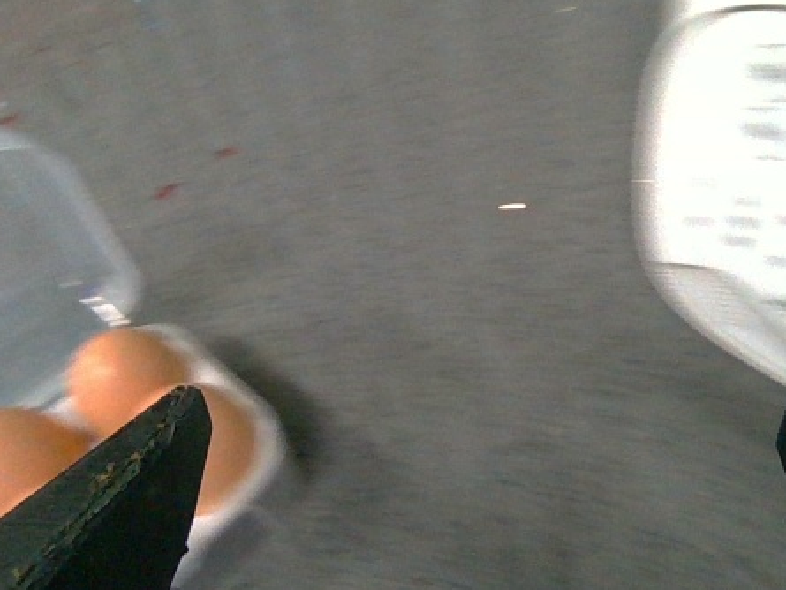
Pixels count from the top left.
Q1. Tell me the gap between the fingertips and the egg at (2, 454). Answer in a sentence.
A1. Measured at the fingertips, my distance to the egg at (2, 454) is 223 millimeters.

